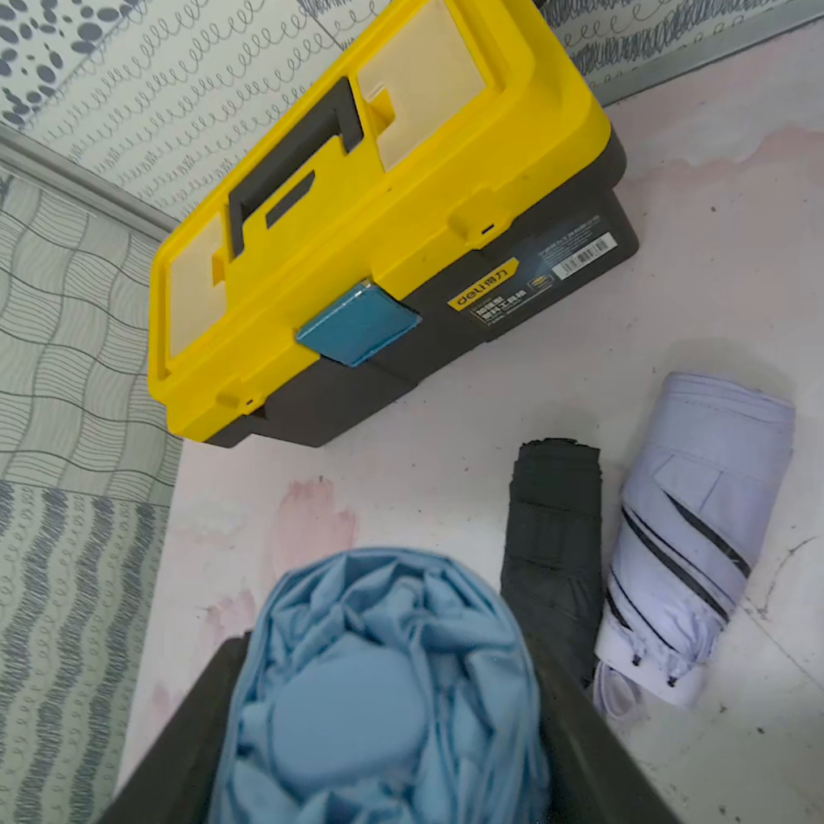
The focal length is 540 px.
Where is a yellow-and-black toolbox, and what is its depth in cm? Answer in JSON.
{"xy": [419, 209], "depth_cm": 30.0}
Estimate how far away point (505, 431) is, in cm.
41.3
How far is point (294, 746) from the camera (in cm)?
7.0
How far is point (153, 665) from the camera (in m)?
0.604
